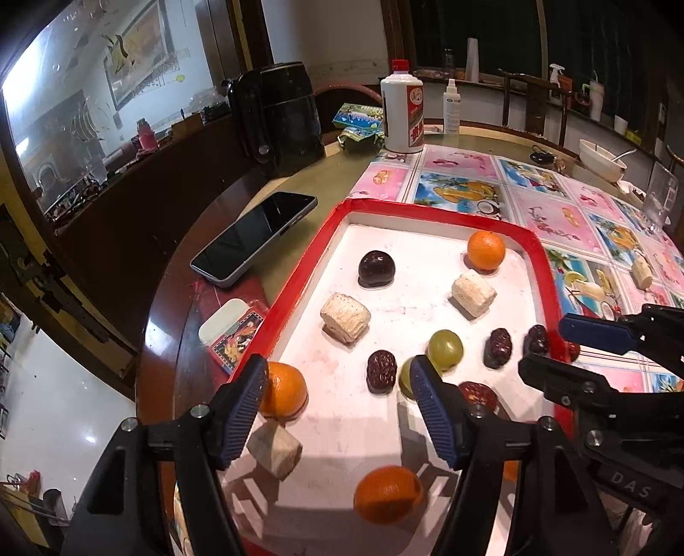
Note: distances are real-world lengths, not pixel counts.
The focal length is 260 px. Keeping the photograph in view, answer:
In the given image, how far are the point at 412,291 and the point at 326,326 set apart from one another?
0.07 metres

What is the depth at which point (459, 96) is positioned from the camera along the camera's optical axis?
48.0 centimetres

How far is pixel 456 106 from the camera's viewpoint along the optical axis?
0.50m

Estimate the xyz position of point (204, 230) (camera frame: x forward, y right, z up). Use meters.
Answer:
(0.406, -0.233, 0.101)

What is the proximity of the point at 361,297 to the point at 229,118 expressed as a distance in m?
1.33

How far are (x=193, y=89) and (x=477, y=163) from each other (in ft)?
5.55

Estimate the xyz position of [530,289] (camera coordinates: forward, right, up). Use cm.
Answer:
(19.3, 17.3, -0.1)

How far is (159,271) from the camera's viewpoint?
98.0 cm

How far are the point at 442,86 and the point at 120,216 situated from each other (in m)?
1.71

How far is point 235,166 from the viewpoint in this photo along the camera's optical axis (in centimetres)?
119.1

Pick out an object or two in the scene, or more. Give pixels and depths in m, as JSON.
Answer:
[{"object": "white bottle", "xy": [402, 111], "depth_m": 0.372}, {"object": "dark plum", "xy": [376, 268], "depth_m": 0.200}, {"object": "small card box", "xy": [233, 338], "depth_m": 0.208}, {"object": "orange", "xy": [282, 389], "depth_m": 0.131}, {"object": "phone", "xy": [252, 240], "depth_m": 0.275}, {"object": "spray bottle", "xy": [451, 107], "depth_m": 0.506}]

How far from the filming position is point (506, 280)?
202 mm

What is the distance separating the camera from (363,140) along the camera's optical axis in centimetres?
46.6

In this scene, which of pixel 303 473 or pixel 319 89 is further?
pixel 319 89

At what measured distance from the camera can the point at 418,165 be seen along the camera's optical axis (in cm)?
39.0

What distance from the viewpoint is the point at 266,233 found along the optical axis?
0.28m

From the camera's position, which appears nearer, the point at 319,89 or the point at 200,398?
the point at 200,398

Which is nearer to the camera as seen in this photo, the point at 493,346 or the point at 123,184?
the point at 493,346
